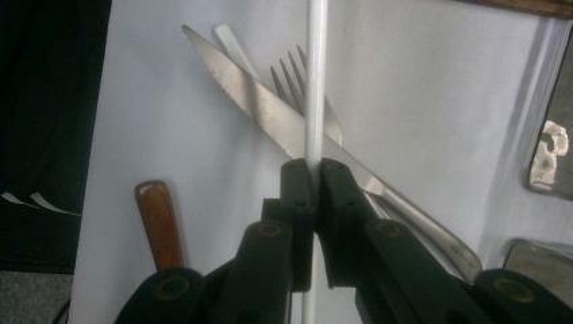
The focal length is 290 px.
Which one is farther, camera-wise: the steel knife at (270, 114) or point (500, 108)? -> point (500, 108)
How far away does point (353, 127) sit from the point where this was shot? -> 17.0cm
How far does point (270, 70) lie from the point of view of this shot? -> 15.6cm
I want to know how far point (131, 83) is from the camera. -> 14.4cm
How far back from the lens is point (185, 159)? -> 15.4cm
